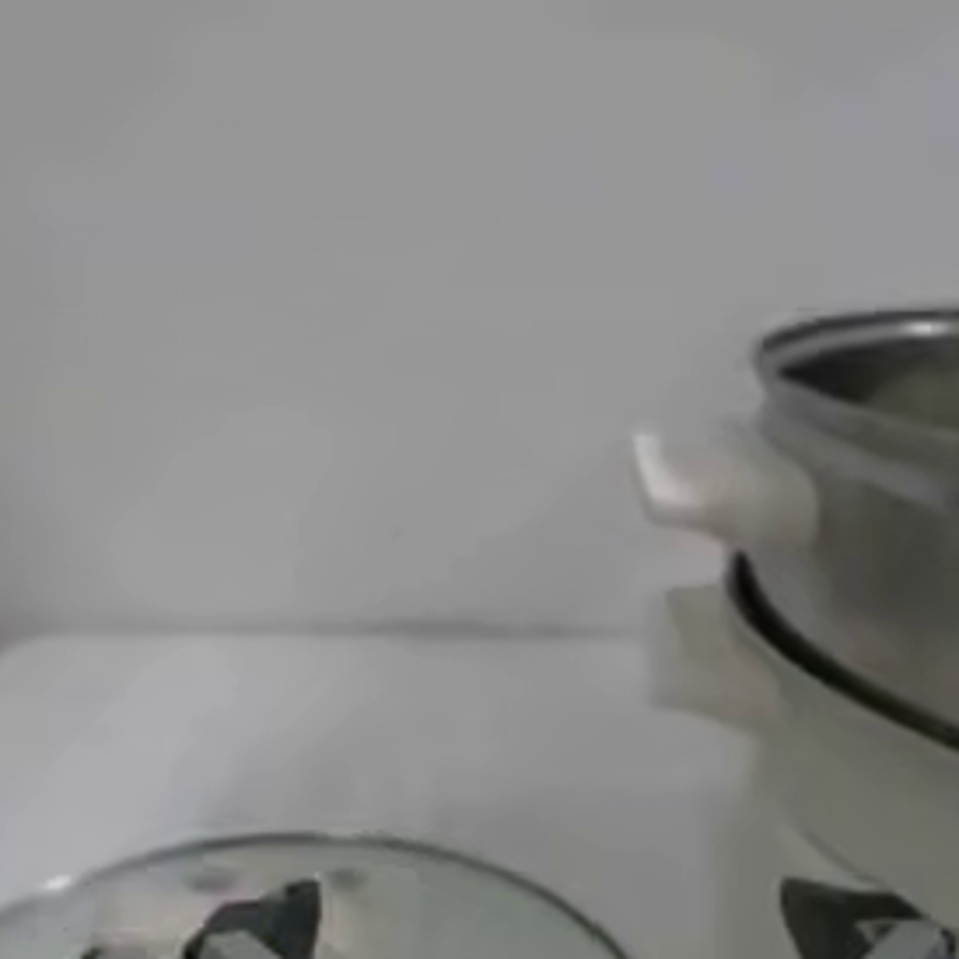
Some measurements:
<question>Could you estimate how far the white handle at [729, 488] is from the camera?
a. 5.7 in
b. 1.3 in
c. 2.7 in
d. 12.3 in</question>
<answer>d</answer>
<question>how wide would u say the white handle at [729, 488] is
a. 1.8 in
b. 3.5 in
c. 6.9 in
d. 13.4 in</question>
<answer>a</answer>
